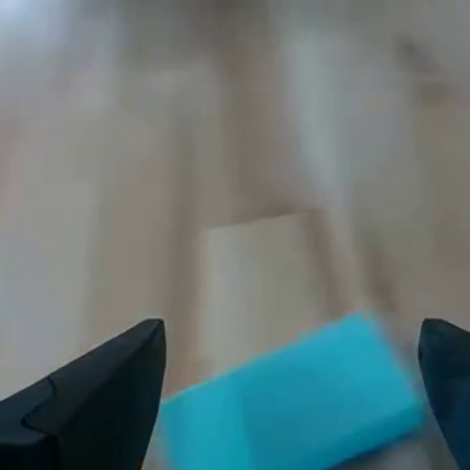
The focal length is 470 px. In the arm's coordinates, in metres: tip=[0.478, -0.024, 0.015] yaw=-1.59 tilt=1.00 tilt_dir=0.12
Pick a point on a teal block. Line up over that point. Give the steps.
Teal block: pixel (288, 417)
Spot straight below the gripper: (304, 362)
Gap right in the picture ≈ -0.005 m
Gap up in the picture ≈ -0.013 m
Picture right, in the arm's axes = (cos(yaw), sin(yaw)) = (cos(-1.59), sin(-1.59)) = (-0.019, -1.000)
Picture up, in the arm's axes = (-sin(yaw), cos(yaw)) = (1.000, -0.019)
Move = gap right × picture right + gap up × picture up = -0.005 × (-0.019, -1.000) + (-0.013) × (1.000, -0.019) = (-0.013, 0.005) m
New position = tip + move = (0.478, -0.024) + (-0.013, 0.005) = (0.465, -0.019) m
Length of the move = √((-0.013)² + 0.005²) = 0.014 m
Lined up to begin with (within 0.02 m)? 0.014 < 0.02, so yes
